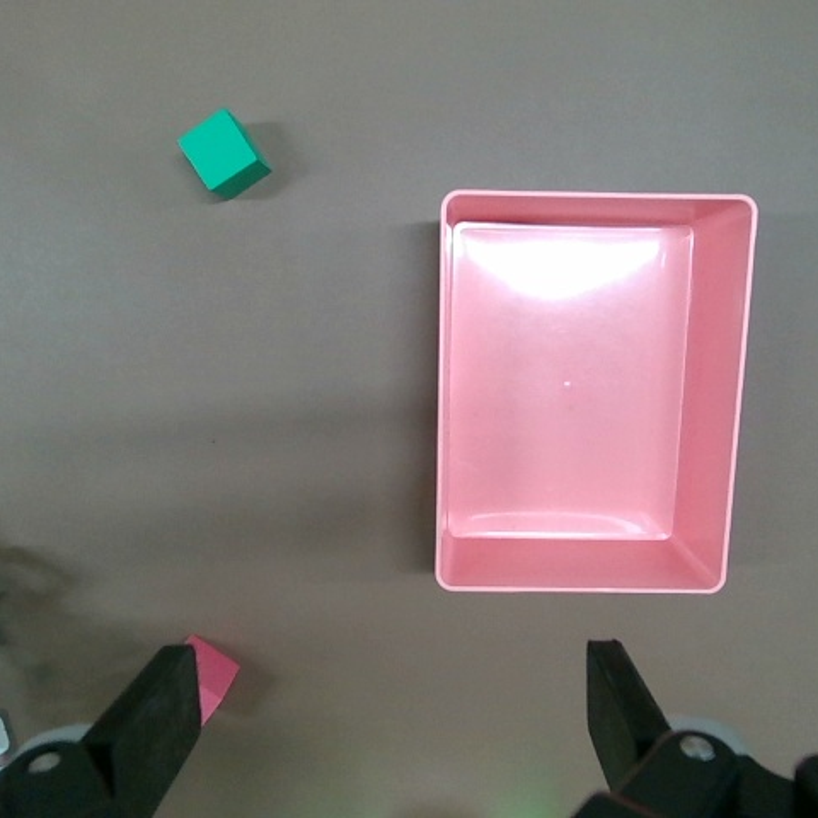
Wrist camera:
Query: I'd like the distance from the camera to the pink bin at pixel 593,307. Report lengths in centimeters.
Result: Maybe 60.8 cm.
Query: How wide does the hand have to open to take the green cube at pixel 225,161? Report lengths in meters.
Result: Around 0.052 m, I'd say.
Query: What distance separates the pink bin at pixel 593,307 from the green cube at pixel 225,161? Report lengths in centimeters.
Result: About 34.4 cm, straight-line.
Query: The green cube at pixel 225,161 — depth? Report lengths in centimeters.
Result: Somewhere near 54.1 cm.
